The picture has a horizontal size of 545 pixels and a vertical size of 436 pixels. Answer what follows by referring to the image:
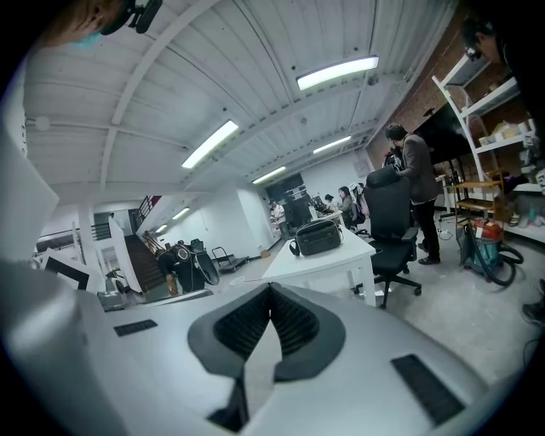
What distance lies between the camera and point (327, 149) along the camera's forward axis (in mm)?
4041

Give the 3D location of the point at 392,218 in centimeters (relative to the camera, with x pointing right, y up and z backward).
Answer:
(110.3, 1.9, -92.8)

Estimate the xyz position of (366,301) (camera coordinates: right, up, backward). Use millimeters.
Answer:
(489, -417, -512)

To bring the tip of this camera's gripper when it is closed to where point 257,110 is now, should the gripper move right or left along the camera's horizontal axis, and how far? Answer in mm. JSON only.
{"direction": "left", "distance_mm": 237}

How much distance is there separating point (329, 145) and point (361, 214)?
226.3 centimetres

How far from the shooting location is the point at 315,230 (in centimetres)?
71.7

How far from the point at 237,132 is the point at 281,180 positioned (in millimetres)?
3019

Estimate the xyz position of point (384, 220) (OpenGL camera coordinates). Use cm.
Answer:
(108.3, 0.4, -100.8)

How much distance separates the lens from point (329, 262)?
1.821 ft

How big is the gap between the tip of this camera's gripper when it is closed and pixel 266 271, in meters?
0.689

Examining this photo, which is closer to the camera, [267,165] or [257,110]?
[257,110]

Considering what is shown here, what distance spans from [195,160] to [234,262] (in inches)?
110.58

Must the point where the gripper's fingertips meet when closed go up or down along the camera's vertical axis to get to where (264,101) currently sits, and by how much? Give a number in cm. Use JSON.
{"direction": "up", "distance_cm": 195.1}

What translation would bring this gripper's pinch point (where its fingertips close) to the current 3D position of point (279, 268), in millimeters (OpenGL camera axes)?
(51, -227, -613)

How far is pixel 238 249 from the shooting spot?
4065mm

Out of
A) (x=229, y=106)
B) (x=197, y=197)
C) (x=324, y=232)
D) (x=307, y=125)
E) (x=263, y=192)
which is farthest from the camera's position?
(x=263, y=192)

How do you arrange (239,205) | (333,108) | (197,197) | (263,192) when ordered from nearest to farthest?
(333,108) < (239,205) < (197,197) < (263,192)

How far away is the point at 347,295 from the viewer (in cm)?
113.4

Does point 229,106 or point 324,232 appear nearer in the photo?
point 324,232

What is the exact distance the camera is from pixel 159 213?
144.59 inches

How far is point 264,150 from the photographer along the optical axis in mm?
3195

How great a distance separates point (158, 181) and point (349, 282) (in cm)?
406.2

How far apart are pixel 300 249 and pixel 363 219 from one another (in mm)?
2262

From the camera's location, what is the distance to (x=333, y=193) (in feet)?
14.980

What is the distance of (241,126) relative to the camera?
2019 mm

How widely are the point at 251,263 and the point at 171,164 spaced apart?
317.6 centimetres
